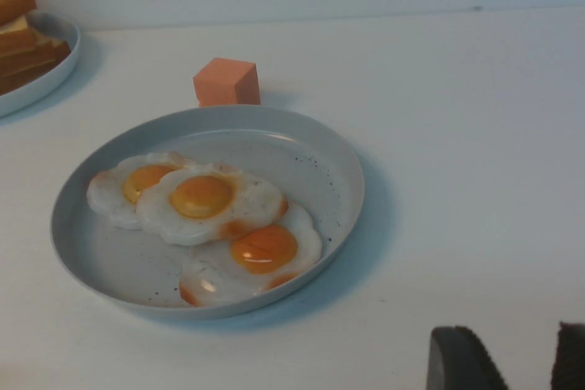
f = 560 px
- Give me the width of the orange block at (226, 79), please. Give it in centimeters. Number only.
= 4.7
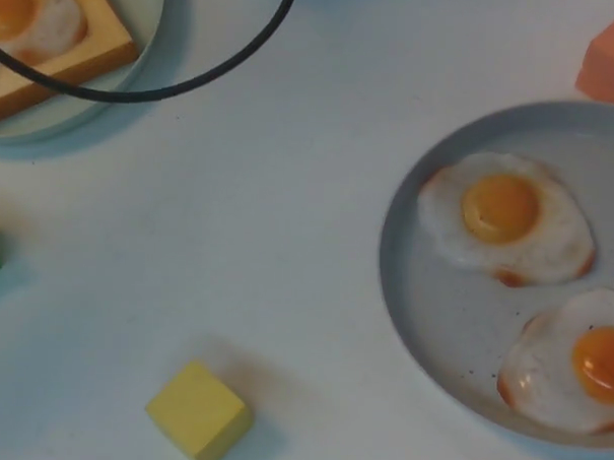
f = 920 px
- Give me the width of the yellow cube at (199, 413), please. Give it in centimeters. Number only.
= 4.3
